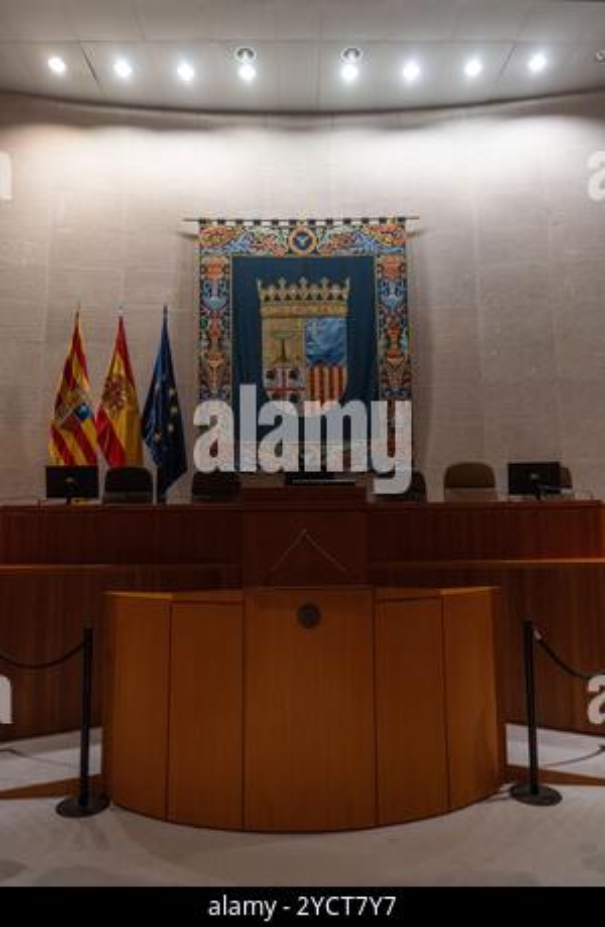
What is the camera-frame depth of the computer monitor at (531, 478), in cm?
461.5
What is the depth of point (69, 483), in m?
4.725
